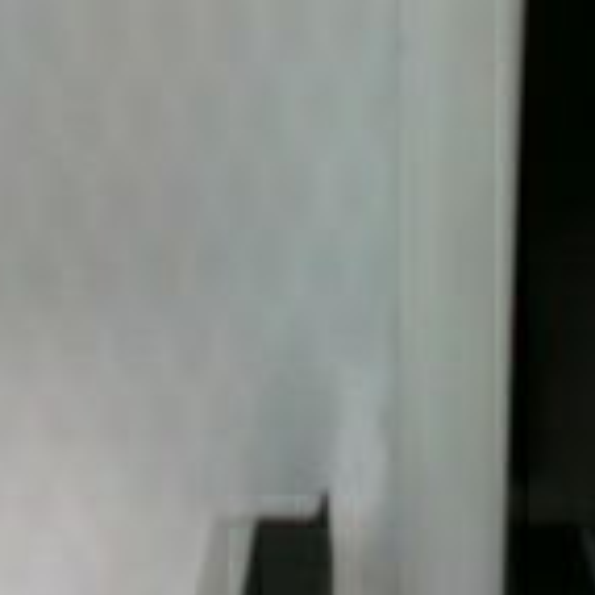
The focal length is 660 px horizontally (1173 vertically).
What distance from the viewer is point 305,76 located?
80 mm

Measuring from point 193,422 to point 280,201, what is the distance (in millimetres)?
21

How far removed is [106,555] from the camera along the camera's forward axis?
0.10 m

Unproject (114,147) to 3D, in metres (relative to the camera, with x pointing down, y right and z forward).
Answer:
(-0.010, -0.022, 0.083)

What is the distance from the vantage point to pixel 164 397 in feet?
0.30

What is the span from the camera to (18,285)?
0.286 ft

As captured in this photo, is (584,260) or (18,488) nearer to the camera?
(584,260)

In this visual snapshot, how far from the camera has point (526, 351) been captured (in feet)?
0.25

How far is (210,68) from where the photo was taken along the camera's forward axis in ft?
0.26

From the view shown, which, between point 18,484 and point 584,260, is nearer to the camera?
point 584,260

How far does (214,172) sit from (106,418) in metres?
0.02

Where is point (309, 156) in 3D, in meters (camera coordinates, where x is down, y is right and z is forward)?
(-0.010, 0.002, 0.082)

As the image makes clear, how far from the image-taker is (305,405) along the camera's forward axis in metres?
0.09

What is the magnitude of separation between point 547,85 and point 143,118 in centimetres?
4.7

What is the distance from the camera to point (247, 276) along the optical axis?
0.282 feet

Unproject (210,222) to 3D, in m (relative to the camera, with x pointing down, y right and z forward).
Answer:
(-0.005, -0.011, 0.085)

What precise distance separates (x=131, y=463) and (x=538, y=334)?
0.178 feet

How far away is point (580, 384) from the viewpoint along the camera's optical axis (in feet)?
0.25

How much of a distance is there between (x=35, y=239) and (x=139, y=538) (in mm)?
27

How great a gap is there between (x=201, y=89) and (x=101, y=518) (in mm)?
37
